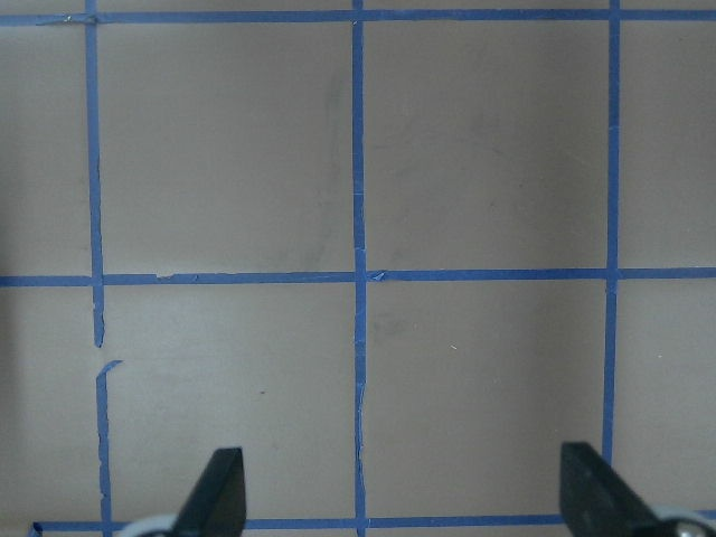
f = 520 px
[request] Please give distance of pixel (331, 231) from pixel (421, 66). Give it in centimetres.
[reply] 17.1 centimetres
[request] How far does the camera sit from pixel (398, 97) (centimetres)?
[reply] 47.7 centimetres
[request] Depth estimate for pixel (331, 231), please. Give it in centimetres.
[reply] 48.2 centimetres
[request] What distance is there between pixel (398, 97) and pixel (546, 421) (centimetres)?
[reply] 33.4 centimetres
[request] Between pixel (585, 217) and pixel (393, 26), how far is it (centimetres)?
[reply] 25.0 centimetres
